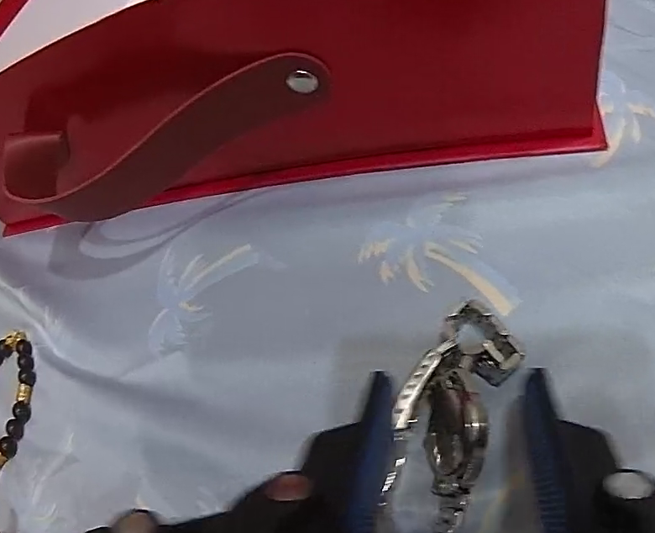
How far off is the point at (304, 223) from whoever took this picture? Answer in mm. Maybe 188 mm.
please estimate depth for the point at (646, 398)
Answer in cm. The point at (646, 398) sits about 11.4 cm away.
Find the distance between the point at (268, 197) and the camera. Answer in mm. The point at (268, 197) sits about 202 mm away.
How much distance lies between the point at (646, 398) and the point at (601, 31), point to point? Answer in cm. approx 10.5 cm
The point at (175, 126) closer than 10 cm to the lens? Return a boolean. False
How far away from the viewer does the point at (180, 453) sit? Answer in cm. It's roughly 15.2 cm from the lens.
